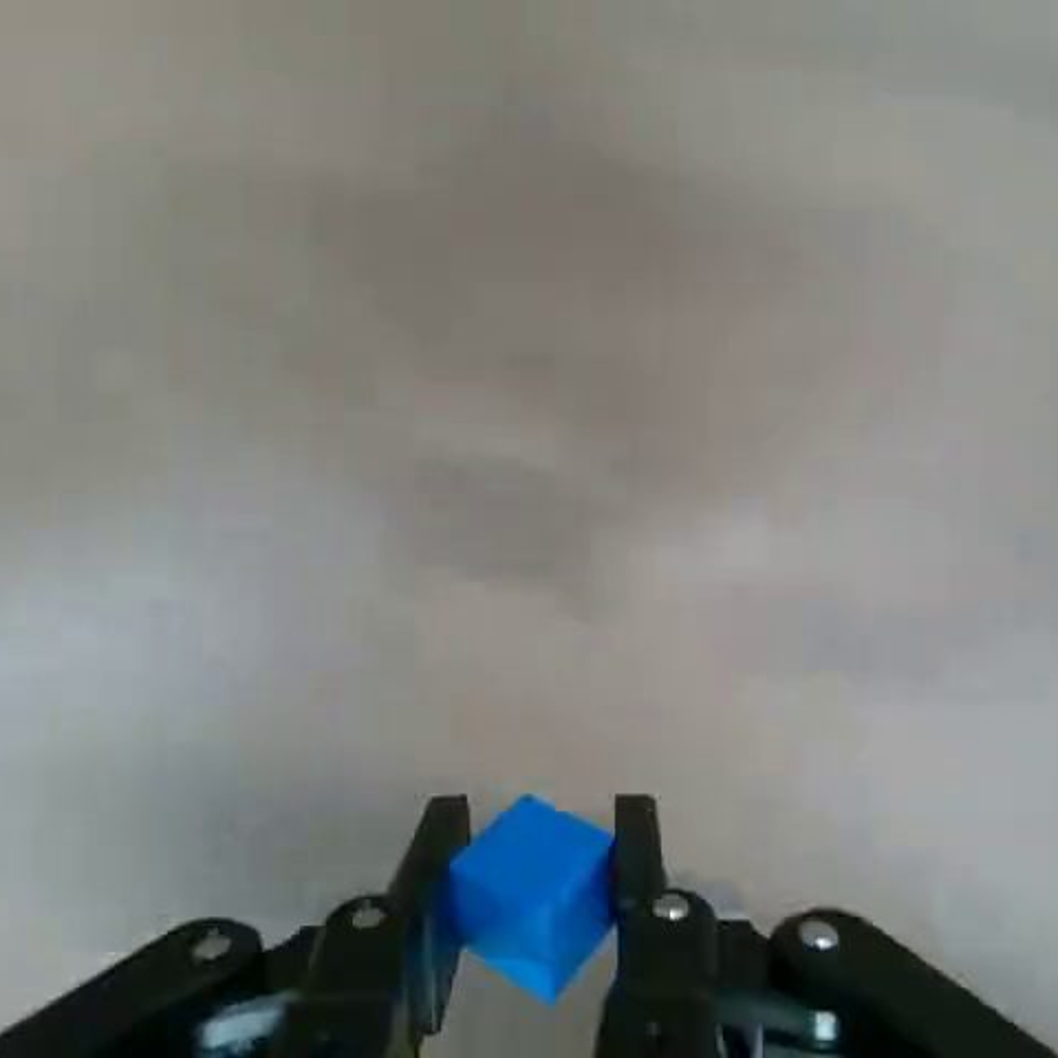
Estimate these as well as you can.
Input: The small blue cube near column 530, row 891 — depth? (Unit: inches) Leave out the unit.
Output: 4.9
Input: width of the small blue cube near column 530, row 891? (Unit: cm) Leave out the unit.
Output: 2.5
